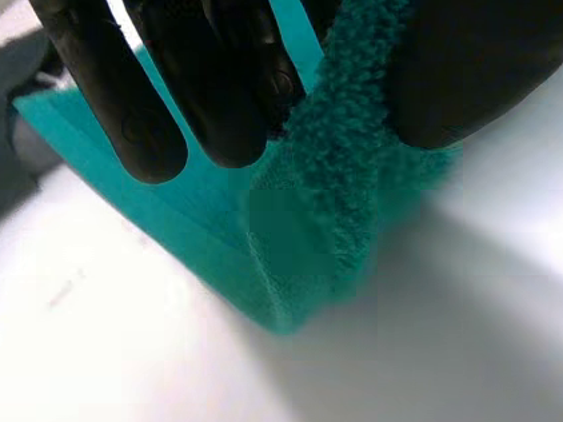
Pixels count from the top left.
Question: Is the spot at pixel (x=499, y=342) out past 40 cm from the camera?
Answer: nope

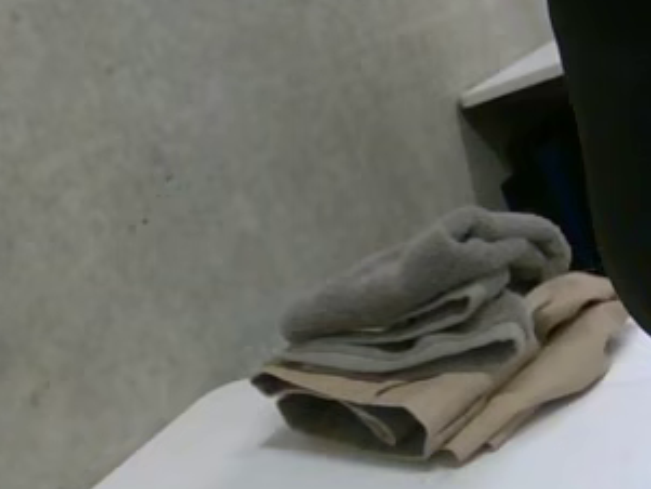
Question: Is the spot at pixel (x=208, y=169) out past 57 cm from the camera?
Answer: yep

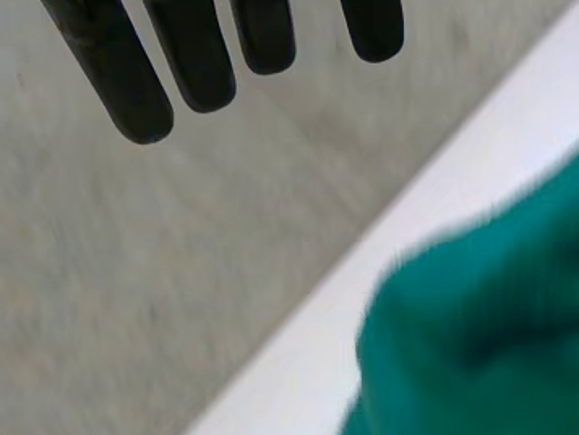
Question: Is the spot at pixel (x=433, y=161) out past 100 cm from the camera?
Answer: nope

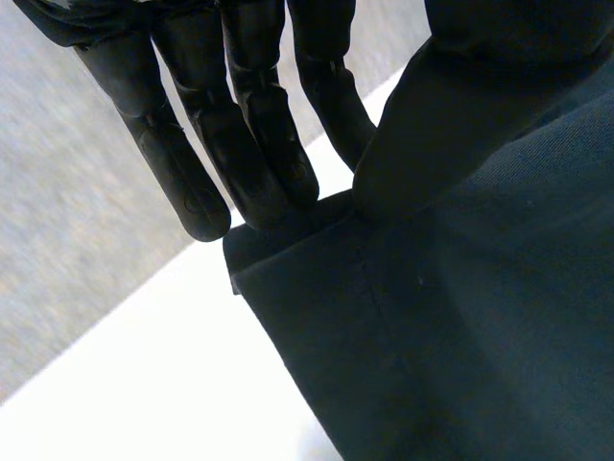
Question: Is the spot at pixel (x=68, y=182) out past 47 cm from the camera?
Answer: yep

